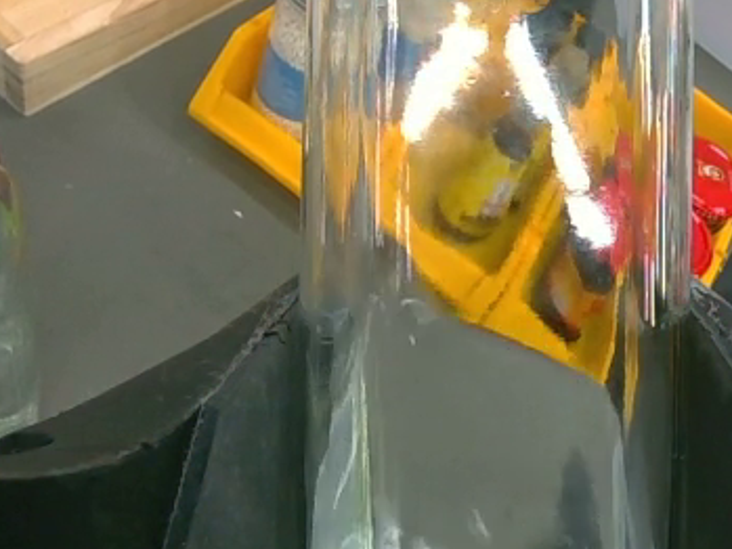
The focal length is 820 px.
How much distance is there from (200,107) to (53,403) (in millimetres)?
206

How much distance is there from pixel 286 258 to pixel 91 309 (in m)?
0.123

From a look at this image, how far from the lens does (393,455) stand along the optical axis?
0.106 m

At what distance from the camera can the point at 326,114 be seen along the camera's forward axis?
11.1 centimetres

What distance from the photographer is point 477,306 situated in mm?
104

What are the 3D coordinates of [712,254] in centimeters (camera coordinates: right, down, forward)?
(22.7, -1.2, 51.6)

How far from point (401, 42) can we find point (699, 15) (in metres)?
0.858

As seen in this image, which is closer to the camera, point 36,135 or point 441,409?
point 441,409

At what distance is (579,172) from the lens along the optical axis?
0.336ft

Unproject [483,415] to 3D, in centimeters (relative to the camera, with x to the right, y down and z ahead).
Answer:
(1.5, 1.8, 10.3)

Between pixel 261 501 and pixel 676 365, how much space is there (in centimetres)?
5.7

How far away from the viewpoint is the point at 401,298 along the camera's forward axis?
4.16 inches

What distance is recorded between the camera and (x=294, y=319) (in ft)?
0.394

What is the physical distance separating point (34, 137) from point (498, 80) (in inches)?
20.22

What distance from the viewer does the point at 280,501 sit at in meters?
0.111

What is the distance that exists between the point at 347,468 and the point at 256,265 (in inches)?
17.85

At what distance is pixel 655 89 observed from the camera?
0.105m

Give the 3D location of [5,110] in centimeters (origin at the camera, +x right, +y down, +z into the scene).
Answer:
(-23.3, -10.9, 56.1)

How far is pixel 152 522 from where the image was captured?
0.074m

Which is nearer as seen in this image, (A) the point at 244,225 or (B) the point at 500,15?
(B) the point at 500,15

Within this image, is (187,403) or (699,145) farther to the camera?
(699,145)
